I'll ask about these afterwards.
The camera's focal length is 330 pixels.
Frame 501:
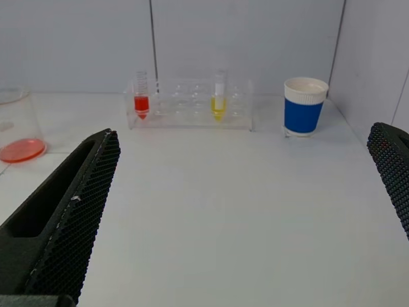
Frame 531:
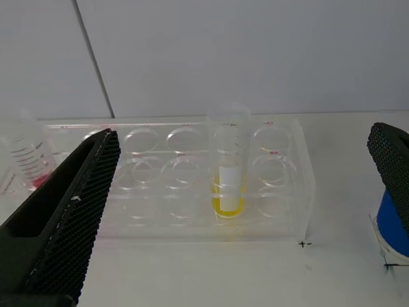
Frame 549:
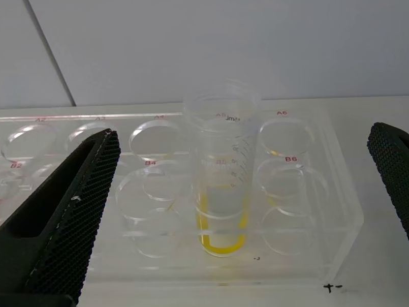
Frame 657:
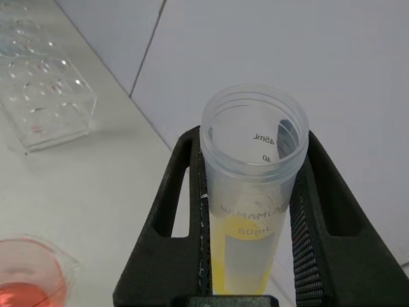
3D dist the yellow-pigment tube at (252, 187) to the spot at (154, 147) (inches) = 15.7
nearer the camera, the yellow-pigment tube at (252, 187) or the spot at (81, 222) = yellow-pigment tube at (252, 187)
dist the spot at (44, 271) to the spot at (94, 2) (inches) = 15.1
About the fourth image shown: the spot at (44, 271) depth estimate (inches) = 13.1
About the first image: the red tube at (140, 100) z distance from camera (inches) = 24.6
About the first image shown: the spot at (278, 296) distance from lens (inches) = 13.2
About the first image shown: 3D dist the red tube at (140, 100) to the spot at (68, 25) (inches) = 10.0
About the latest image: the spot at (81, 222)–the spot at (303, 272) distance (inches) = 13.3
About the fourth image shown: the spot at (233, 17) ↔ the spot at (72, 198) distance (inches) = 10.7
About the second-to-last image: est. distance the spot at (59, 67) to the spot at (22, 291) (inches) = 10.5
